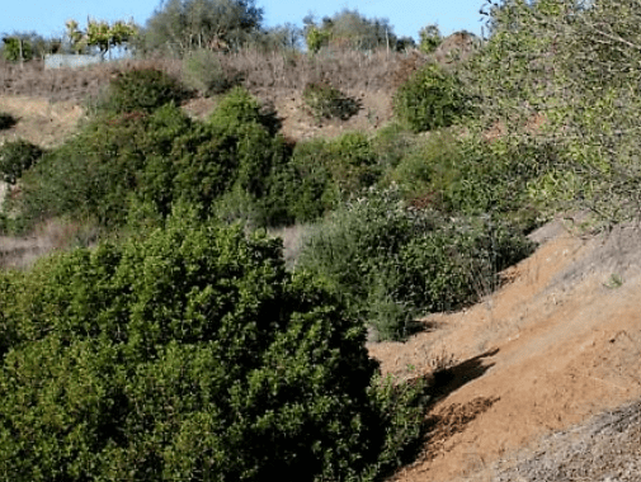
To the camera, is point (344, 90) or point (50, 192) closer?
point (50, 192)

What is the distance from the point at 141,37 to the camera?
53.2 meters

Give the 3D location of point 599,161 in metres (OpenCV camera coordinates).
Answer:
(1.66, -0.47, 7.90)

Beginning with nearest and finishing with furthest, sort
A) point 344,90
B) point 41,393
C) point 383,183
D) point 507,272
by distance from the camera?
point 41,393 → point 507,272 → point 383,183 → point 344,90

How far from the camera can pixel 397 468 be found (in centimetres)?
1046

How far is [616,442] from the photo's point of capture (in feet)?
29.2

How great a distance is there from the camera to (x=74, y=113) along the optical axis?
43.2 metres

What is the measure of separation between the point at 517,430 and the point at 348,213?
10047 millimetres

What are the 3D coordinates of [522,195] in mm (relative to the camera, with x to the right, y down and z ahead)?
(1595, -355, 10562)

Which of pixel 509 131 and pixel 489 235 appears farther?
pixel 489 235

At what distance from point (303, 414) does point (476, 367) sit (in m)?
4.64

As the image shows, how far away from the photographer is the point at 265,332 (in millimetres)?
10073

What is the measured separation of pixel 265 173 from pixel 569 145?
28.0m

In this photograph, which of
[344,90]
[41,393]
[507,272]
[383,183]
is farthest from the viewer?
[344,90]

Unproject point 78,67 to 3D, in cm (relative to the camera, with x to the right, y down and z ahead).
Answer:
(-820, -588, 4603)

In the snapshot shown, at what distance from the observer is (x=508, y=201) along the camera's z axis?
38.9 feet

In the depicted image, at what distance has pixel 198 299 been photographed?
9717 mm

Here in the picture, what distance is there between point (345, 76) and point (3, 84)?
11687 mm

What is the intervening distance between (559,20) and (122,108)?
32649 millimetres

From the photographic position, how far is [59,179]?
35350mm

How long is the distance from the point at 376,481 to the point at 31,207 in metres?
26.8

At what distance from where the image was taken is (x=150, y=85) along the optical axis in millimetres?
41394

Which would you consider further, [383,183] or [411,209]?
[383,183]
